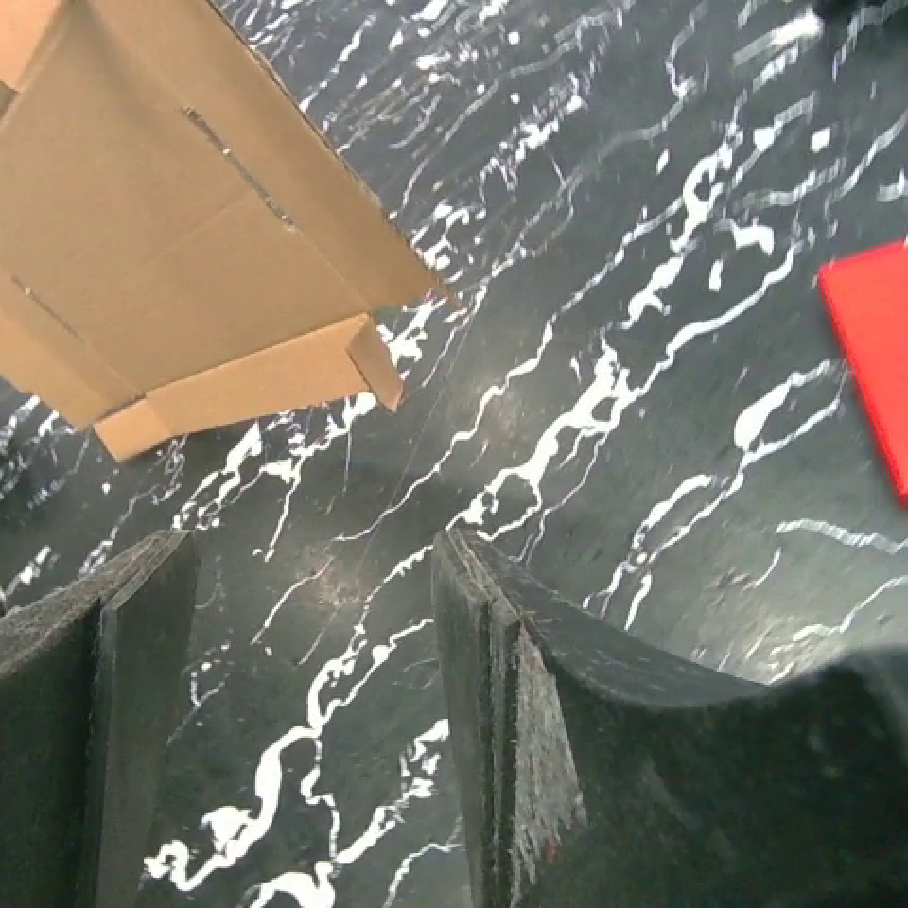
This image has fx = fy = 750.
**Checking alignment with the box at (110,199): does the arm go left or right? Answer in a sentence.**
Relative to the end effector, the box at (110,199) falls on the left.

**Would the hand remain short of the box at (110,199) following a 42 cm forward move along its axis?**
No.

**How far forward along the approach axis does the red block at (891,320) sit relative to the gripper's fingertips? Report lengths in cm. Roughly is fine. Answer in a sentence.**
The gripper's remaining advance to be level with the red block at (891,320) is 10 cm.

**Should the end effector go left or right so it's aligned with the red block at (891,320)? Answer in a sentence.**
In this image, the red block at (891,320) sits on the gripper's right.

